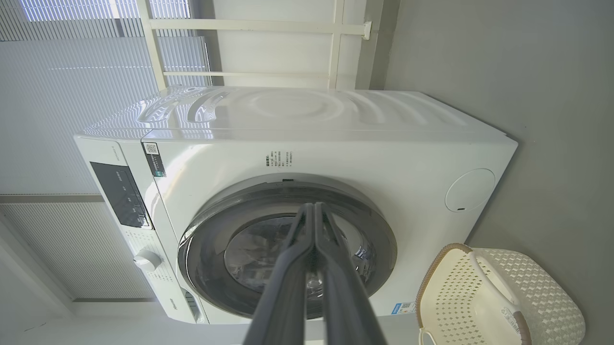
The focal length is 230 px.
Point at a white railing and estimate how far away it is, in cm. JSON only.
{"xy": [336, 28], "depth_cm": 95.6}
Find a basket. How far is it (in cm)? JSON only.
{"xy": [521, 300], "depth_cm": 30.6}
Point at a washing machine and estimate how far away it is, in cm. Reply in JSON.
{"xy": [212, 158], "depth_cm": 37.9}
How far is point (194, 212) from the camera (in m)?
0.435
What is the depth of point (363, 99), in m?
0.599
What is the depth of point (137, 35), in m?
0.979
